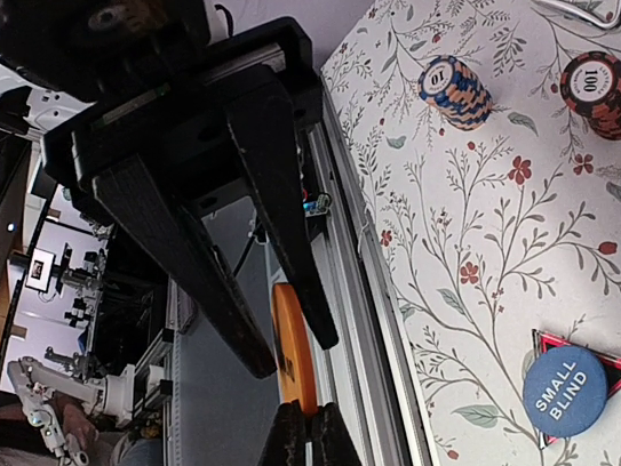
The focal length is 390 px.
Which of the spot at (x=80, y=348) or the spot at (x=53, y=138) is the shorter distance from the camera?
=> spot at (x=53, y=138)
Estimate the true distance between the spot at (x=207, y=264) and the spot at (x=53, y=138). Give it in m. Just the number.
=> 0.069
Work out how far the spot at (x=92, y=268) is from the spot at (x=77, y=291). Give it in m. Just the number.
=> 0.255
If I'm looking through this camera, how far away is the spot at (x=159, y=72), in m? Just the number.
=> 0.083
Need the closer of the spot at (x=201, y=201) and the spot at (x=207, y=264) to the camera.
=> spot at (x=207, y=264)
